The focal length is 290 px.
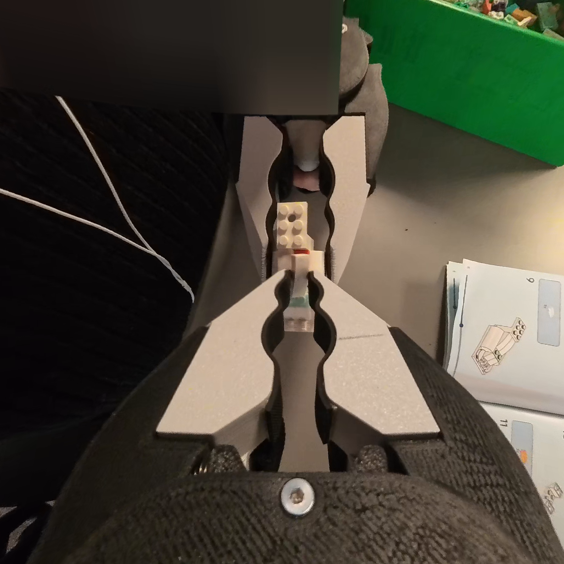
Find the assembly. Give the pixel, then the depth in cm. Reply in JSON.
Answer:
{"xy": [292, 230], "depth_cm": 15.5}

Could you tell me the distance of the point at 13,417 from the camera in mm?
180

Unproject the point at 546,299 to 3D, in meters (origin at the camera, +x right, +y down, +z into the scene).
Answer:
(0.223, 0.015, 0.225)

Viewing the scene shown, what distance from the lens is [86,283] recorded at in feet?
0.585

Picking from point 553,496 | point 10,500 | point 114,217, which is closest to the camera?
point 114,217

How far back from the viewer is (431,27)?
0.220m

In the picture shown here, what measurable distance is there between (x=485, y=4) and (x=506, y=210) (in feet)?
0.764

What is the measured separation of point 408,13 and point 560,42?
10.5cm

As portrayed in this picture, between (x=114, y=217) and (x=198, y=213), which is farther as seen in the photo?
(x=198, y=213)

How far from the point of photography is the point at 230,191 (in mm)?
300

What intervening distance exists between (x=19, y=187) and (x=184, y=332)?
159mm

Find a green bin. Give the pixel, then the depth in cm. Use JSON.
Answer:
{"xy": [476, 80], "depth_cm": 24.0}

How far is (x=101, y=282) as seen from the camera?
184 mm

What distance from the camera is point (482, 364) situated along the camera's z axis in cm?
22.0

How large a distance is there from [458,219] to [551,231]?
88 mm

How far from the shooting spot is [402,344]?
8.6 cm

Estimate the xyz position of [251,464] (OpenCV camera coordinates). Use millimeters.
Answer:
(-25, 159, 240)

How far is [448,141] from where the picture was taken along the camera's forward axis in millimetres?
292

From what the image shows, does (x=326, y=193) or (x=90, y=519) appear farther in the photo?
(x=326, y=193)
